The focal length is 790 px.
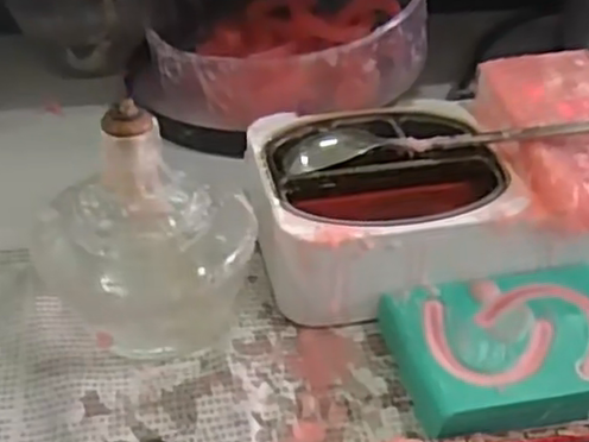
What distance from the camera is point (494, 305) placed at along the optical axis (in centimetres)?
35.0

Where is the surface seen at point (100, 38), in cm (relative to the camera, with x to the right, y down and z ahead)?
(-13.4, -12.4, 56.4)

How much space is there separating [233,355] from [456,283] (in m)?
0.109

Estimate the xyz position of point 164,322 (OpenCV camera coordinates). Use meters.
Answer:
(-0.058, 0.046, 0.351)

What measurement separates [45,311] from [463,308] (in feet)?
0.644

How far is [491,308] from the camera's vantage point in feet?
1.147

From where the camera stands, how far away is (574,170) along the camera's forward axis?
359 mm

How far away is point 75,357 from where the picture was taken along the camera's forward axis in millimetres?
350

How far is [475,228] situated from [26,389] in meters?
0.209

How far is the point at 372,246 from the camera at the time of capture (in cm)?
34.4

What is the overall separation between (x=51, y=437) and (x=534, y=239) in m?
0.228

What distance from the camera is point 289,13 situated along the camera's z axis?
0.567 metres

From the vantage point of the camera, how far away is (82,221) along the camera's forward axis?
0.338 meters

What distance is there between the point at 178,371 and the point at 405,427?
0.334 ft

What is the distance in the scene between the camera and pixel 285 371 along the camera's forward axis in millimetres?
341

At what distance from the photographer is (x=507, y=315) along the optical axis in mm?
346

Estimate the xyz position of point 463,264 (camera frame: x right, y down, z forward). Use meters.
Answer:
(0.078, 0.021, 0.362)
